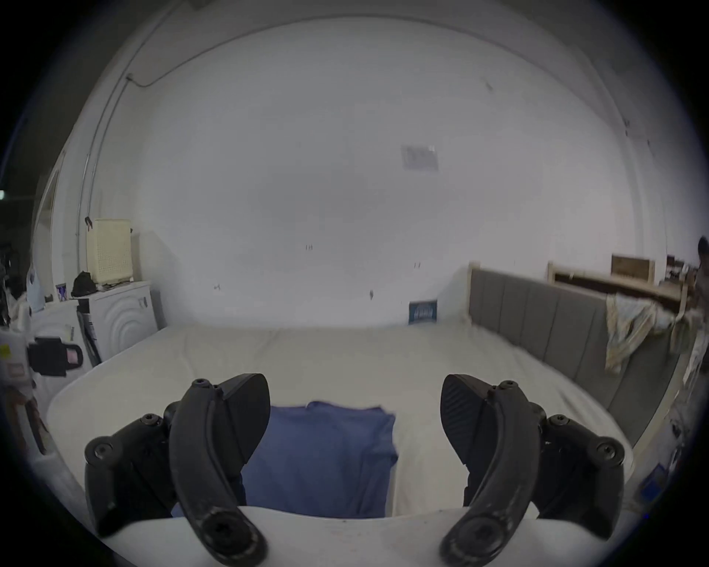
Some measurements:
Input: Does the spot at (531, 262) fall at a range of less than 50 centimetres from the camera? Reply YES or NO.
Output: NO.
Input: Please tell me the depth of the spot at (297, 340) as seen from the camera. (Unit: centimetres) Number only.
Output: 99.3
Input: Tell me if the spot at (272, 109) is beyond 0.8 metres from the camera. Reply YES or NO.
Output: YES.
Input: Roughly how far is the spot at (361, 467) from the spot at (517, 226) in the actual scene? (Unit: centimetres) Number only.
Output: 159.5
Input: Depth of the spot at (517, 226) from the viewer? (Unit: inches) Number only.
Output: 45.0
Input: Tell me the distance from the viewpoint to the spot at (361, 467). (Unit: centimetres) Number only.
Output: 32.8
